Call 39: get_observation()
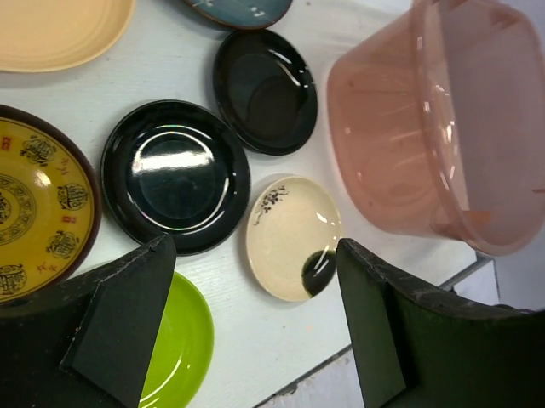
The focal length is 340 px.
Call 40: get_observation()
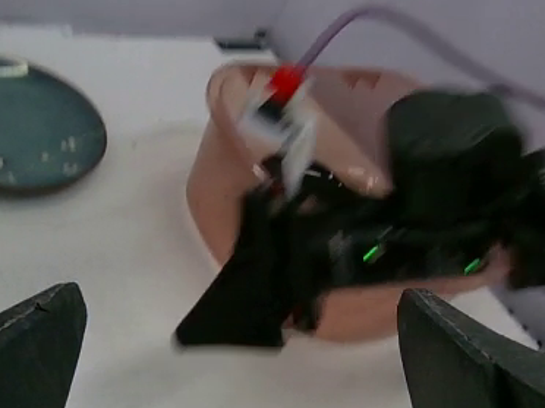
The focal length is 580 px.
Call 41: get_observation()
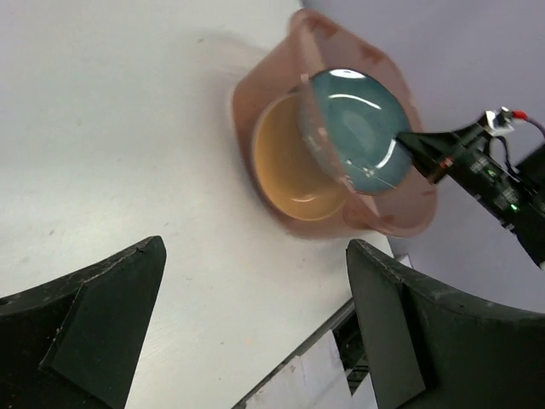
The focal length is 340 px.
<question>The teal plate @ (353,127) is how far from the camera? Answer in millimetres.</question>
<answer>502 millimetres</answer>
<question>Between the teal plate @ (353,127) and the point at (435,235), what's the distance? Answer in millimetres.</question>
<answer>436 millimetres</answer>
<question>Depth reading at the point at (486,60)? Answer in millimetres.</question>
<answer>660 millimetres</answer>
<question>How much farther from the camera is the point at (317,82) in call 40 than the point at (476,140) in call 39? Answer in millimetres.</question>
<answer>114 millimetres</answer>
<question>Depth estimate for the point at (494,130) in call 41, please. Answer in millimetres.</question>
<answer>484 millimetres</answer>
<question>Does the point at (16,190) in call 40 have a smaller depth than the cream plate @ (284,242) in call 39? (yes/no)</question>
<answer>No</answer>
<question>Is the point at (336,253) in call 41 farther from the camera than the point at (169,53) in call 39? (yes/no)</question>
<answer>Yes</answer>
